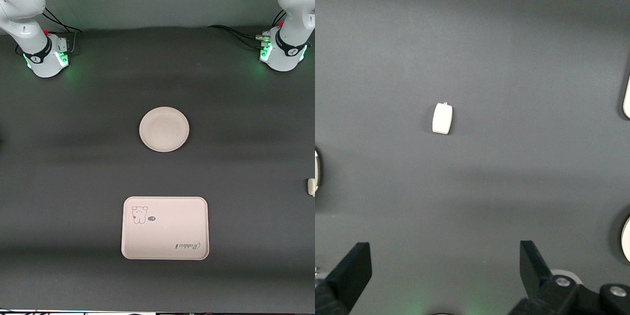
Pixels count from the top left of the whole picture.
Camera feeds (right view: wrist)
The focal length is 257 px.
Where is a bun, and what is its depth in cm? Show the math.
Pixel: (442, 120)
Opposite edges: (439, 134), (445, 102)
Size in pixels = √((445 − 439)² + (134 − 102)²) = 33 px
True size ≈ 7.0 cm
Depth = focal length × true size ÷ size in pixels = 257 × 7.0 ÷ 33 = 54.5 cm
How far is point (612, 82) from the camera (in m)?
0.558
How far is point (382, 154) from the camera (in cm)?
58.4
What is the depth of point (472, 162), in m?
0.593
